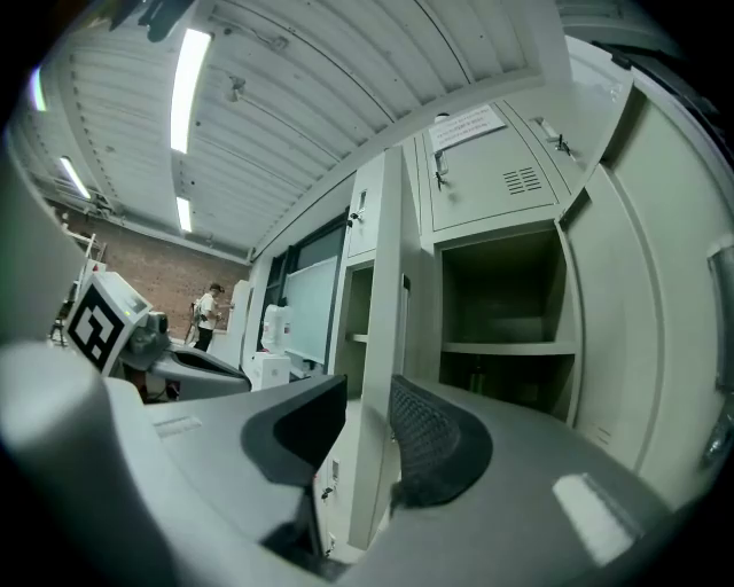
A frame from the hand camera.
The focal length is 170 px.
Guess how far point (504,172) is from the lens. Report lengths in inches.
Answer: 10.5 in
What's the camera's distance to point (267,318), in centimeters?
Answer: 151.3 cm
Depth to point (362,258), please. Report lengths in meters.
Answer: 0.500 m
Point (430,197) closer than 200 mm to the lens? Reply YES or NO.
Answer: NO
